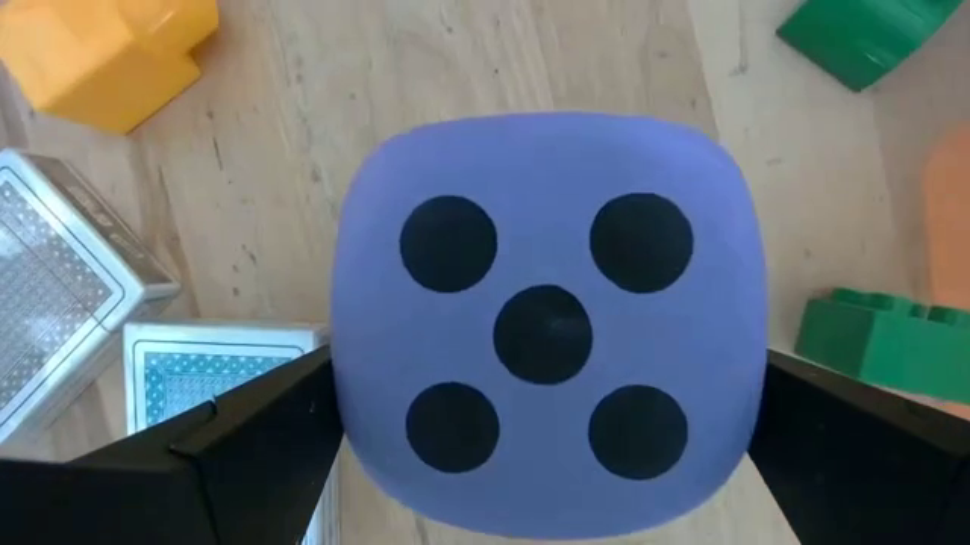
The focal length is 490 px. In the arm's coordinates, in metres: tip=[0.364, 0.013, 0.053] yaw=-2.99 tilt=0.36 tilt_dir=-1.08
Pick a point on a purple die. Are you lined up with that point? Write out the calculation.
Purple die: pixel (550, 300)
Going straight down, the gripper lands at: (534, 359)
Offset right in the picture ≈ 0.003 m
Offset up in the picture ≈ 0.015 m
Picture right, in the arm's axes = (cos(yaw), sin(yaw)) = (cos(-2.99), sin(-2.99)) = (-0.989, -0.151)
Picture up, in the arm's axes = (-sin(yaw), cos(yaw)) = (0.151, -0.989)
Move = offset right × picture right + offset up × picture up = 0.003 × (-0.989, -0.151) + 0.015 × (0.151, -0.989) = (-0.001, -0.015) m
Goal = tip + move = (0.364, 0.013) + (-0.001, -0.015) = (0.363, -0.002) m
Distance to move = √((-0.001)² + (-0.015)²) = 0.015 m
Lined up (within 0.02 m)? 0.015 < 0.02, so yes
